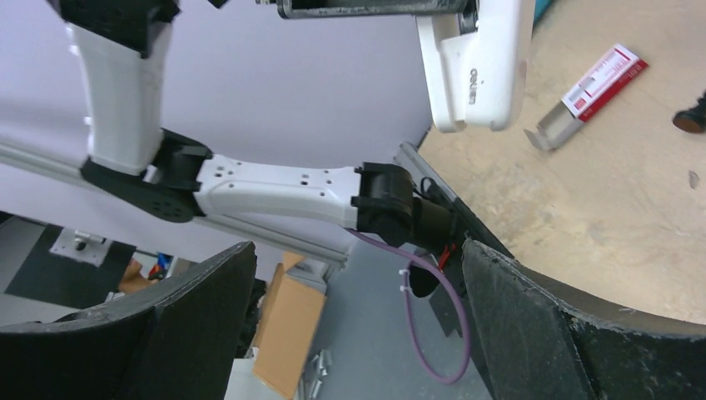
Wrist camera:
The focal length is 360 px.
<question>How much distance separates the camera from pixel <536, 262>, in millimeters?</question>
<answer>Depth: 362 millimeters.</answer>
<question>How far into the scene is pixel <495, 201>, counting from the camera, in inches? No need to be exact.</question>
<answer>18 inches or so.</answer>
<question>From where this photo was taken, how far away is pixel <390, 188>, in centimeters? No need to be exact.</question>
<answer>Roughly 43 centimeters from the viewpoint.</answer>
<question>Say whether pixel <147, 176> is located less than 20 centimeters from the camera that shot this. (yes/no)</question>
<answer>no</answer>
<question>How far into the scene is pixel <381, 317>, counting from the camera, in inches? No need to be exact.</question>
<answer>Around 23 inches.</answer>
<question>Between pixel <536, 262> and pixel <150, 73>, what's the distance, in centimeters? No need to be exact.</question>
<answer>Around 40 centimeters, point to point.</answer>
